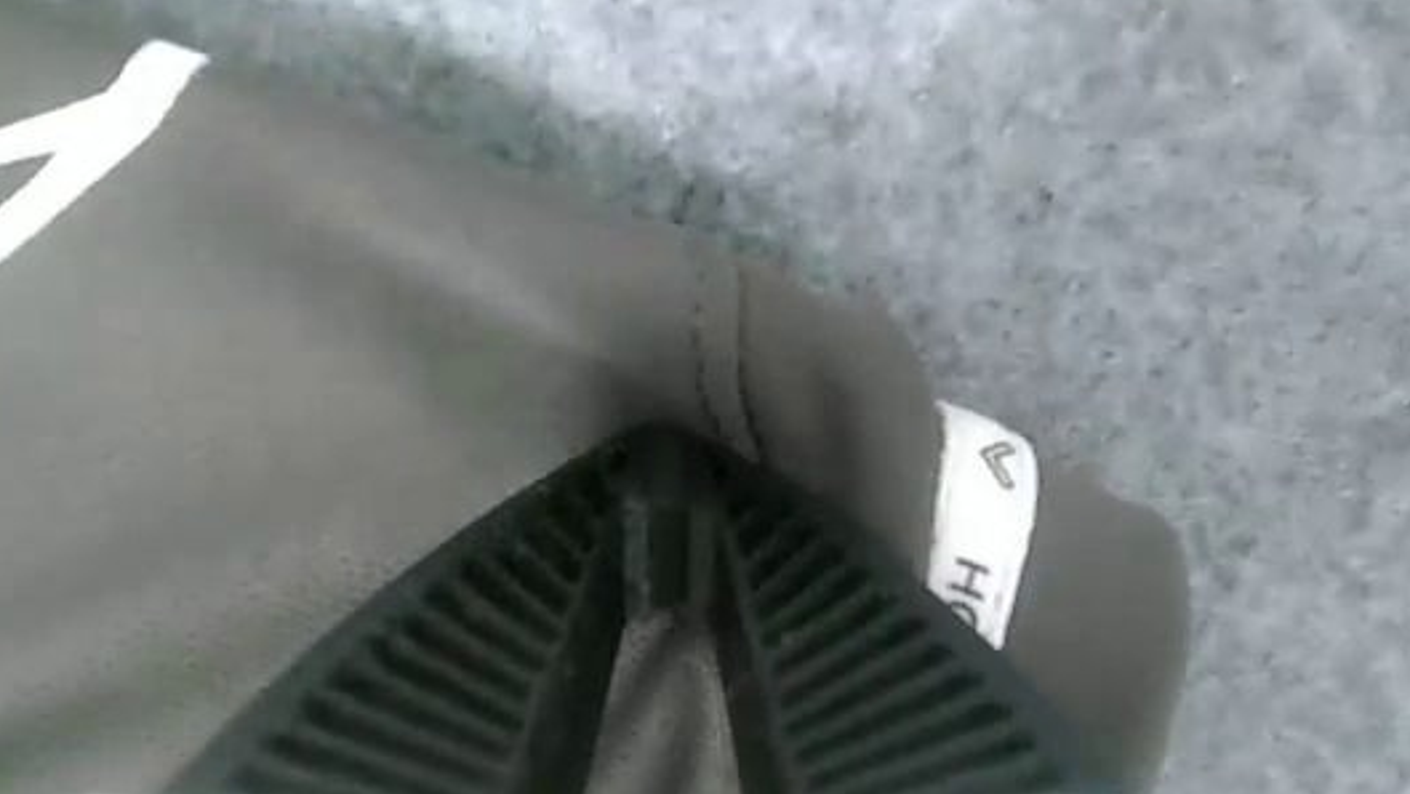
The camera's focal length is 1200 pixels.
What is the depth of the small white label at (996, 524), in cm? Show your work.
Physical size ≈ 1.1 cm
Endpoints: (933, 521), (1032, 526)
Size in the image = √((1032 − 933)² + (526 − 521)²) = 99 px
Distance = focal length × physical size ÷ size in the image = 1200 × 1.1 ÷ 99 = 13.3 cm
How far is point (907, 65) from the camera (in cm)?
12.1
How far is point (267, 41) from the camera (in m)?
0.115
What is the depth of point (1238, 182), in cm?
12.7
